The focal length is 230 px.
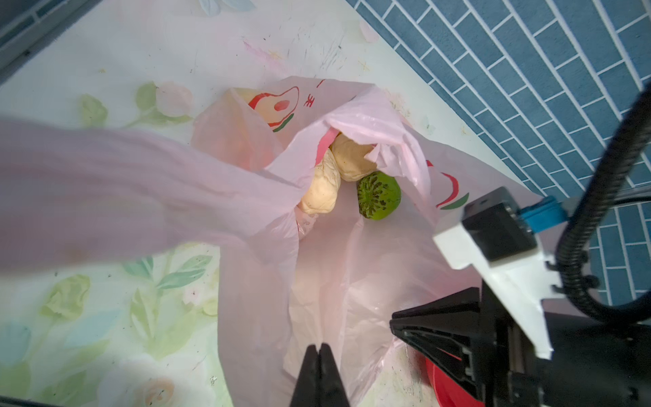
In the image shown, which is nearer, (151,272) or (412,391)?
(151,272)

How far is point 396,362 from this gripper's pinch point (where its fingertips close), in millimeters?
327

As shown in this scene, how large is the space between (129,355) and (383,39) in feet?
2.226

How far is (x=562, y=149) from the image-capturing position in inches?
25.01

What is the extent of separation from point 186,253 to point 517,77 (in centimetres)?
75.4

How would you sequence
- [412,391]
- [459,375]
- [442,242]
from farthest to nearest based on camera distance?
[412,391], [459,375], [442,242]

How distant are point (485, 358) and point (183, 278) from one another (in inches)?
10.77

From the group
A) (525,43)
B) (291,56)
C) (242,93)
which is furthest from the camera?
(525,43)

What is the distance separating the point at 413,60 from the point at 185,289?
26.26 inches

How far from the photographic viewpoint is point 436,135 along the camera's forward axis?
54.3cm

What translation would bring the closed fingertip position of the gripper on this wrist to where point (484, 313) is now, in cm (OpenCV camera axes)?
(10.9, 0.3, 5.2)

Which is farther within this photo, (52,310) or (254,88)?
(254,88)

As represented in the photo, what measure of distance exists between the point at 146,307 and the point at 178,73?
266mm

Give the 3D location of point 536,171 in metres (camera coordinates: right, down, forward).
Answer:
(0.694, -0.151, 0.717)

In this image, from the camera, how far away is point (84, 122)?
23.8cm

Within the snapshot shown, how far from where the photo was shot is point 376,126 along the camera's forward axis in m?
0.169

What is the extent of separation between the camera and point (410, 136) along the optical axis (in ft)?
0.557

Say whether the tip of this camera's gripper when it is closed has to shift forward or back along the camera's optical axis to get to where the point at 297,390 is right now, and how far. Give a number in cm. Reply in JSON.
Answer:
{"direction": "back", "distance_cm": 2.5}

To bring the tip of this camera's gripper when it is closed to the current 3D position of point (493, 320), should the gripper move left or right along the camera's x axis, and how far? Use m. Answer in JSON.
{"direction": "right", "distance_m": 0.112}

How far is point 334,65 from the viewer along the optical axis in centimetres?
42.9

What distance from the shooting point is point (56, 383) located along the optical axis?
0.192 meters

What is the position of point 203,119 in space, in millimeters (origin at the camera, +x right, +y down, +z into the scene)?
(-147, -124, 295)

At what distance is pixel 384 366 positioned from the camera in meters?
0.344

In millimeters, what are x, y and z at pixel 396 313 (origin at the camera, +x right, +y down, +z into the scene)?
(67, 72, 192)

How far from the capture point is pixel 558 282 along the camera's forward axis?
11.0 cm

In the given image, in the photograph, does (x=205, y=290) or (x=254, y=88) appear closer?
(x=205, y=290)

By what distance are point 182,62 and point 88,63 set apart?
93mm
